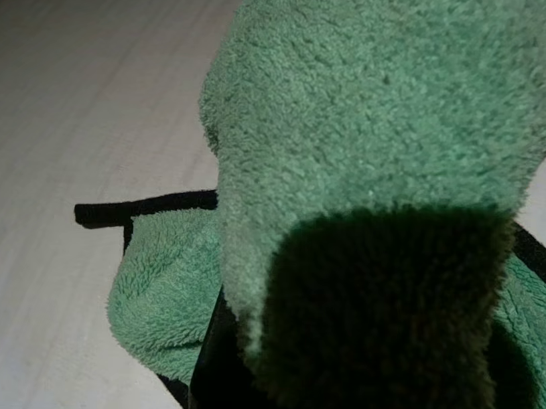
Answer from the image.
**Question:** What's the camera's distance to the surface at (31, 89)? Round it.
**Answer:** 23 cm

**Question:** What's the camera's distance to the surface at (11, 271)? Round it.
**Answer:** 18 cm

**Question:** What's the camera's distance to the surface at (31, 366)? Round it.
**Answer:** 16 cm

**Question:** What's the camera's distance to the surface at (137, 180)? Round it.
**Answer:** 18 cm

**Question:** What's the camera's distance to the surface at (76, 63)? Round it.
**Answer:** 23 cm

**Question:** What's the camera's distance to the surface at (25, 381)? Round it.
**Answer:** 15 cm

